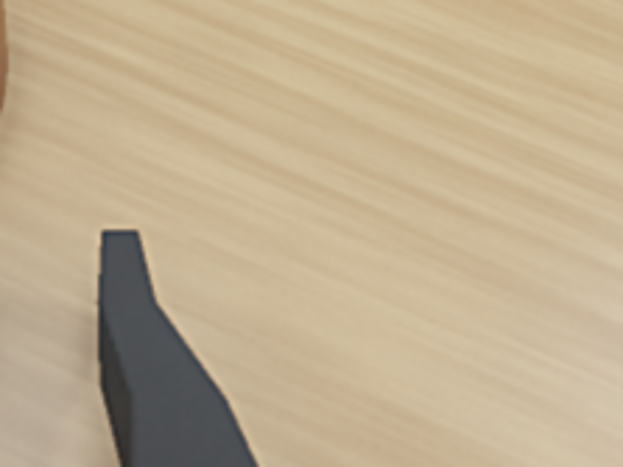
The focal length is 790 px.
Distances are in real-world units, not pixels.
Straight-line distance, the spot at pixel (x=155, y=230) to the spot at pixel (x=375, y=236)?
I'd say 1.5 in.
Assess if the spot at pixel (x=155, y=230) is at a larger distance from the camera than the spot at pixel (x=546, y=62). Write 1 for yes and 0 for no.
0
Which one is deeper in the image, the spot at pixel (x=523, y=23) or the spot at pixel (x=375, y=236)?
The spot at pixel (x=523, y=23), it's more distant.
